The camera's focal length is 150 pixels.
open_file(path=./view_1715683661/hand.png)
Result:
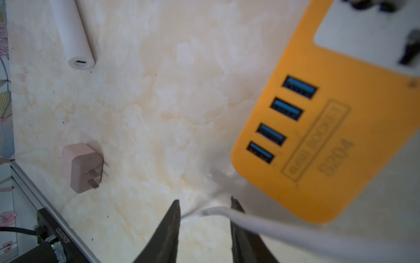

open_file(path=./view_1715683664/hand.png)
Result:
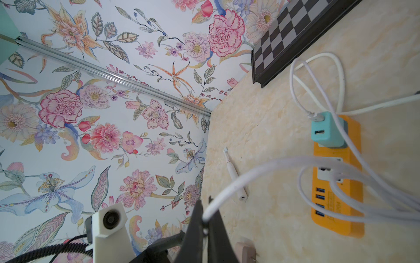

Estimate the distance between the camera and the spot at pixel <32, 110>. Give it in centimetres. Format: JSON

{"result_cm": 59.6}

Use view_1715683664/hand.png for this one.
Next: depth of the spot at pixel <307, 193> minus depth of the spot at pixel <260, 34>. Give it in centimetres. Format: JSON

{"result_cm": -24.0}

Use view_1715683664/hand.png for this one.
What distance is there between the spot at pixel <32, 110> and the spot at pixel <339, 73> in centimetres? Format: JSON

{"result_cm": 101.2}

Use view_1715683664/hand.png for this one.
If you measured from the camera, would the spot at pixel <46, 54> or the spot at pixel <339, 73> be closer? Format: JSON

{"result": "spot at pixel <339, 73>"}

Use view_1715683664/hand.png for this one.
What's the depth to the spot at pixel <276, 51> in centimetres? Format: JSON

{"result_cm": 42.0}

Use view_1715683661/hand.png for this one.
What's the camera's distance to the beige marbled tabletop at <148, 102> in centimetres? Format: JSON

{"result_cm": 14.0}

